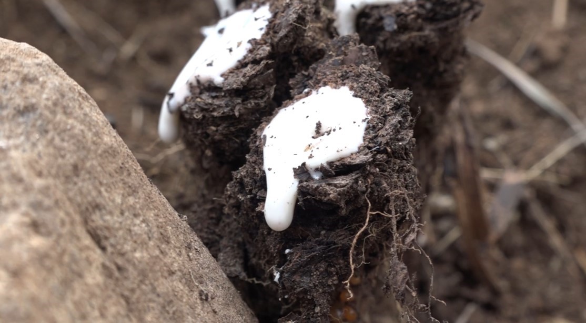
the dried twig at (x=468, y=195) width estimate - 0.006 metres
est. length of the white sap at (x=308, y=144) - 0.024 metres
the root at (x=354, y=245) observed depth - 0.145 metres
